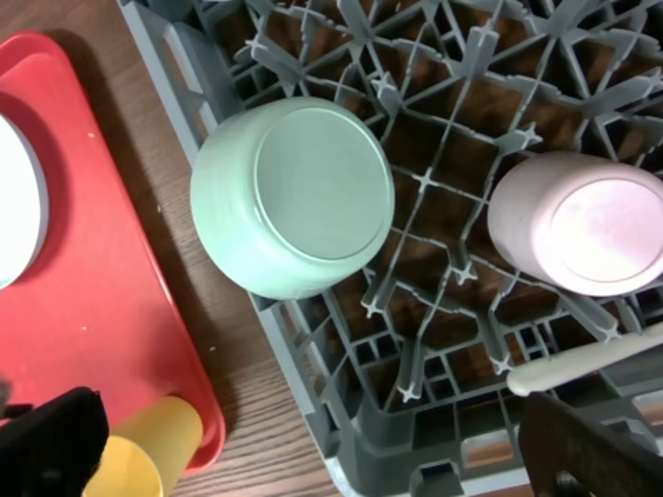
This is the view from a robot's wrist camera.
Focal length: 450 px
Prompt: Would a 0.6m advance along the gripper axis move the fingertips beyond the level of the red tray at (80,326)?
Response: yes

Prompt: gripper close to the red tray at (80,326): should it move right or left to line up?
Response: left

